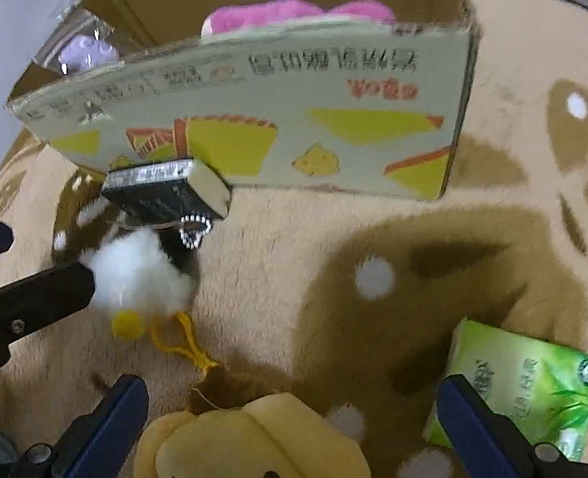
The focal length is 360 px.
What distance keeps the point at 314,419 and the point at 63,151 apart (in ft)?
0.73

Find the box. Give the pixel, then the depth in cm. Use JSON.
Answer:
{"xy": [266, 84], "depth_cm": 12.4}

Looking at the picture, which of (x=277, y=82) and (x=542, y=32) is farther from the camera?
(x=542, y=32)

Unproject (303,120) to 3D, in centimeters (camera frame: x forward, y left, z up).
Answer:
(14.2, -0.4, 4.9)

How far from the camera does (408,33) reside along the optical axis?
90 mm

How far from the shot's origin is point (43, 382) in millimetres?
198

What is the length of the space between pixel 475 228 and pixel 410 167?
0.05 metres

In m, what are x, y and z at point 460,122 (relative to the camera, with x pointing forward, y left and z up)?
(0.122, -0.063, 0.046)

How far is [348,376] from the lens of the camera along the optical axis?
6.17 inches

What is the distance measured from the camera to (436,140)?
136 millimetres

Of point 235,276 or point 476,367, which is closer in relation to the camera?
point 476,367

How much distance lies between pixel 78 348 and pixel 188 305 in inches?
3.79

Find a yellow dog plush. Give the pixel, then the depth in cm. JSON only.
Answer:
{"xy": [248, 466], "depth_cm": 11.4}

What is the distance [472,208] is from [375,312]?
76 millimetres

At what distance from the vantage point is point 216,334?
0.18 m

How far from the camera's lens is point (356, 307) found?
6.62 inches

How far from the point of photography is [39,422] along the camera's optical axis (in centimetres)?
18.6

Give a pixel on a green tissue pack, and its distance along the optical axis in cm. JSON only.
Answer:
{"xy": [526, 385], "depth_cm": 10.9}

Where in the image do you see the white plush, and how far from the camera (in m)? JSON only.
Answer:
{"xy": [144, 275], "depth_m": 0.159}

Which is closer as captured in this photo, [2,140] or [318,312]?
[318,312]

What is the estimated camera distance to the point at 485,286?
155 mm
